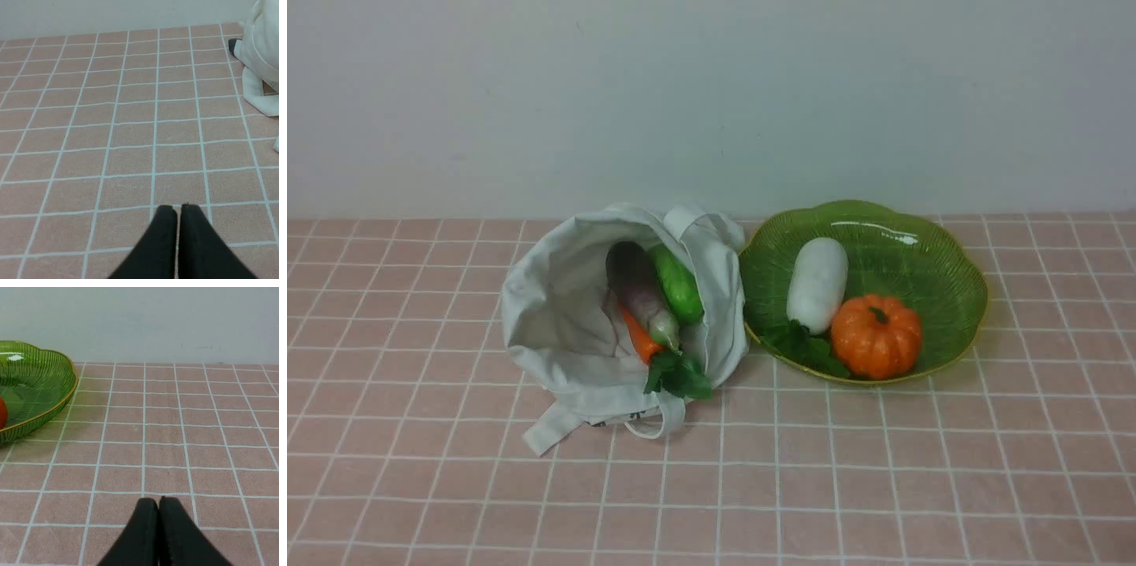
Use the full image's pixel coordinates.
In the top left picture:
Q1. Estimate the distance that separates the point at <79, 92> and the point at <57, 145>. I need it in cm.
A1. 9.7cm

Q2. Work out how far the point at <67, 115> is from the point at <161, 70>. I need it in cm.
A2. 13.6cm

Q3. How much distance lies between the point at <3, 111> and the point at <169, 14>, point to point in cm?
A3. 28.2cm

